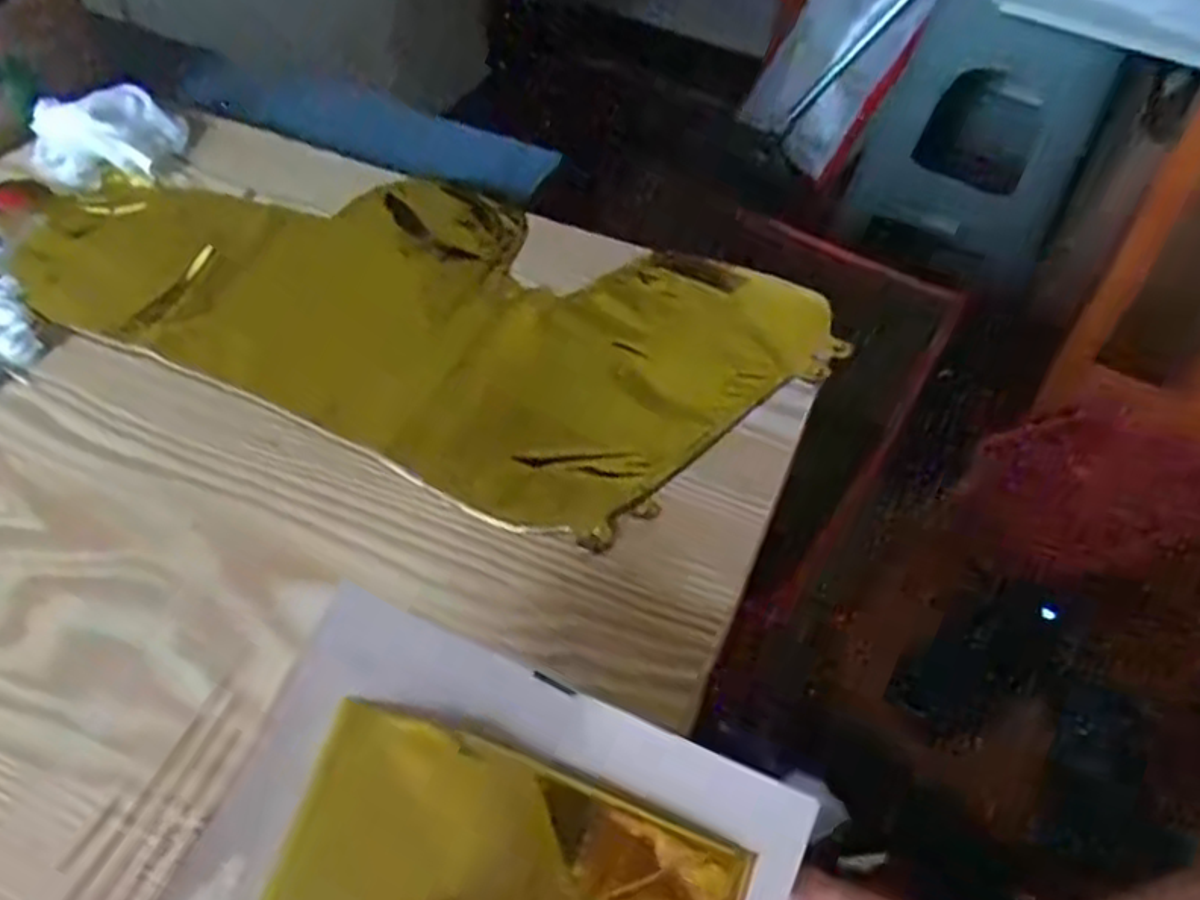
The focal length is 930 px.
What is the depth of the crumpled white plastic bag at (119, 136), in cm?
56.0
